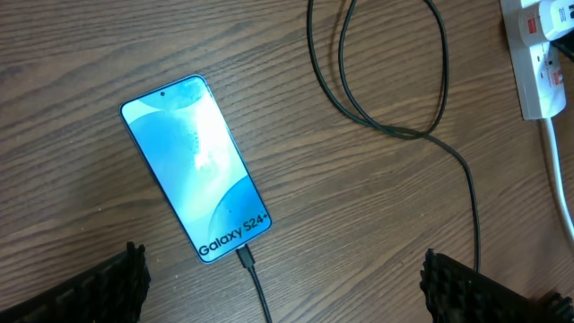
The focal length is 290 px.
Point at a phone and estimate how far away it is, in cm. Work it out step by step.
Position in the image: (172, 117)
Opposite edges: (158, 89), (243, 244)
Size in the image = sqrt((243 - 158)^2 + (244 - 89)^2) = 177 px
True size ≈ 15.7 cm
Depth = focal length * true size / size in the image = 290 * 15.7 / 177 = 25.7 cm
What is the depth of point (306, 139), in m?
0.30
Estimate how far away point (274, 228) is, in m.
0.29
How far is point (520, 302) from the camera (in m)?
0.06
